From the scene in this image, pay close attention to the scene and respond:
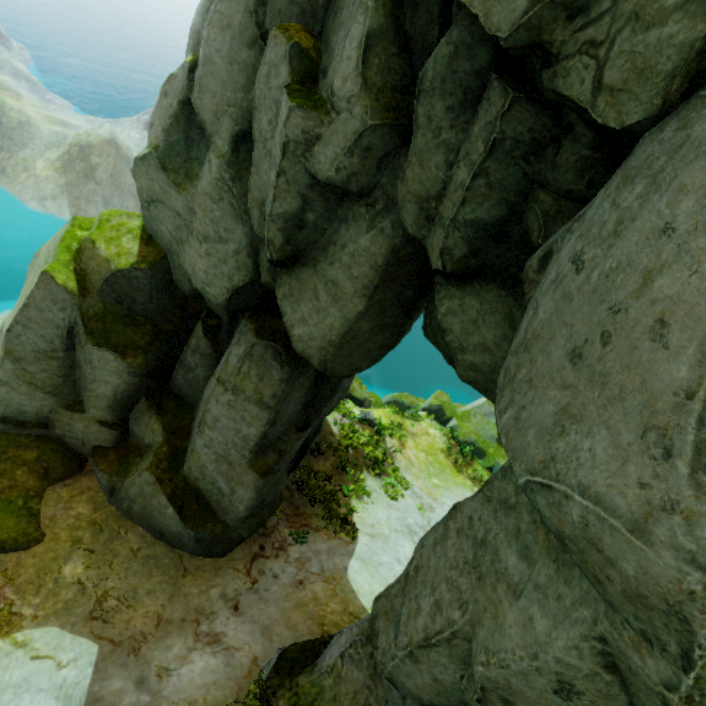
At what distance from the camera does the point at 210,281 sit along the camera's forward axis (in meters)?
10.3

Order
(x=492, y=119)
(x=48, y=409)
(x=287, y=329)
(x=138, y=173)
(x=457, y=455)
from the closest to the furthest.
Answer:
(x=492, y=119) < (x=287, y=329) < (x=138, y=173) < (x=48, y=409) < (x=457, y=455)

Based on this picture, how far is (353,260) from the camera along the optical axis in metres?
7.48

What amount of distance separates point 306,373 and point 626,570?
29.0 feet

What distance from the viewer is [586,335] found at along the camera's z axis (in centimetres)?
301

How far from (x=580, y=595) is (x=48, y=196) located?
47.0 m

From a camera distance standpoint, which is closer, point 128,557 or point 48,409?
point 128,557

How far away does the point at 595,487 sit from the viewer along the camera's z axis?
261 centimetres

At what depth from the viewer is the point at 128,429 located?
1354cm

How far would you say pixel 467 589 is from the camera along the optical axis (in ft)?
14.6

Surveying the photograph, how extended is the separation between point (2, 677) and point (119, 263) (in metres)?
9.54

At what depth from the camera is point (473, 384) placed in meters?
6.43

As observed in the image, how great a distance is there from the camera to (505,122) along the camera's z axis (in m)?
4.27

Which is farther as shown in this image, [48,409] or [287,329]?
[48,409]

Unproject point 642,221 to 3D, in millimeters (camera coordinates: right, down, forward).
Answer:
(1702, -778, 2809)

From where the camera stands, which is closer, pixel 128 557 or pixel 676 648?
pixel 676 648

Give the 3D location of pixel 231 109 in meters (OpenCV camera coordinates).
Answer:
(-2.22, -4.40, 8.26)

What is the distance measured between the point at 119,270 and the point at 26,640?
8793 mm

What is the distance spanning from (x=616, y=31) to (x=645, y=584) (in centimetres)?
357

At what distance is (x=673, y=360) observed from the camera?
7.65ft

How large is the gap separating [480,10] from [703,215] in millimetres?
2949

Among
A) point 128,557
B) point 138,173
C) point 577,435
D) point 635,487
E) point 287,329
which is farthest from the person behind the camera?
point 128,557

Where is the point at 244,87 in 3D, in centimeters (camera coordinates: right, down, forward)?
(-192, -465, 801)
